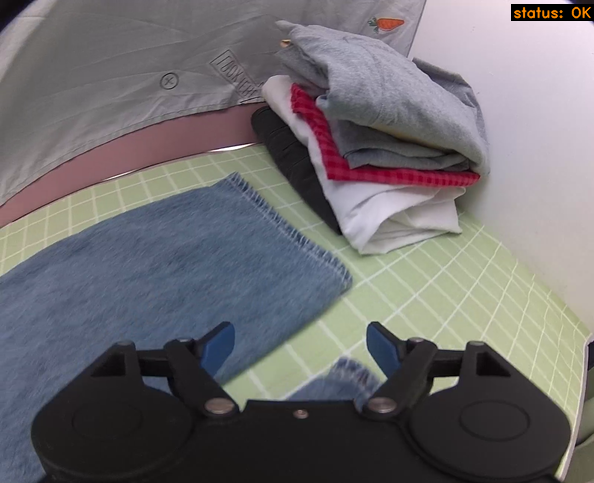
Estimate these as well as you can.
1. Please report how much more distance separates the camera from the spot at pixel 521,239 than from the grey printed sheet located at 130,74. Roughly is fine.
About 12 cm
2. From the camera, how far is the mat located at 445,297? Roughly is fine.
About 29 cm
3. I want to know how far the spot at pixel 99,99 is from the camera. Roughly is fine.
About 25 cm
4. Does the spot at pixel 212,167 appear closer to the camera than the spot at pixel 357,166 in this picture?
No
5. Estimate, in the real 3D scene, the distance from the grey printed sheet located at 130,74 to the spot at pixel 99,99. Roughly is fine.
About 5 cm
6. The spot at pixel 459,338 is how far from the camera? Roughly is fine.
About 25 cm
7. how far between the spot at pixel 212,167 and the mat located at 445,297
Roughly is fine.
About 36 cm
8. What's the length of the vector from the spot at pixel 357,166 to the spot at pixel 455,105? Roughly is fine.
About 17 cm
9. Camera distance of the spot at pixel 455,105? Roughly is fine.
About 28 cm
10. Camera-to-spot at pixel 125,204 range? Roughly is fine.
About 29 cm
